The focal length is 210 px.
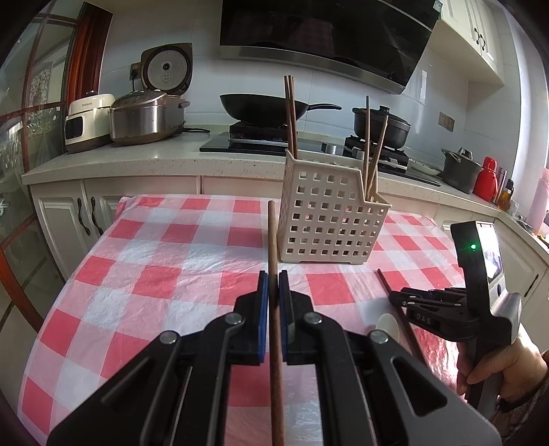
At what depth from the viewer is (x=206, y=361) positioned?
2.15 inches

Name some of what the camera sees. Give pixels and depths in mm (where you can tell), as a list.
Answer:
- wok [268, 106]: 555 mm
- brown chopstick [272, 247]
- counter [137, 158]: 414 mm
- red-checked tablecloth [154, 261]: 268 mm
- white perforated basket [326, 220]: 269 mm

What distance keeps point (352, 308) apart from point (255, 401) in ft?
0.53

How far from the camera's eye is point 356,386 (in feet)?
0.14

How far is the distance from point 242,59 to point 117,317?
105.3 cm

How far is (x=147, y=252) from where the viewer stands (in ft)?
0.92

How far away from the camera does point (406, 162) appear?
0.69 metres

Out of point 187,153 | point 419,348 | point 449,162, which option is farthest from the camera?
point 449,162

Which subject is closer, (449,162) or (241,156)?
(241,156)

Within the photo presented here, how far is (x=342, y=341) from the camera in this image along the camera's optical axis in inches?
2.53

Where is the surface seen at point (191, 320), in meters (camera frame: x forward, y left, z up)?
(0.198, 0.087, -0.102)

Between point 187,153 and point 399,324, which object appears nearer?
point 399,324

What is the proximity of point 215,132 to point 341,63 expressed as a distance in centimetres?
66.1

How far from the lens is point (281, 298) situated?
0.10 metres

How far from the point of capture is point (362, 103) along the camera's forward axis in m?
0.91

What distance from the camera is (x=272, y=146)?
61.9 centimetres

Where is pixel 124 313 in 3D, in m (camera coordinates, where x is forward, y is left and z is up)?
(0.183, 0.171, -0.100)

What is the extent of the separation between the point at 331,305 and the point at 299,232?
103 millimetres
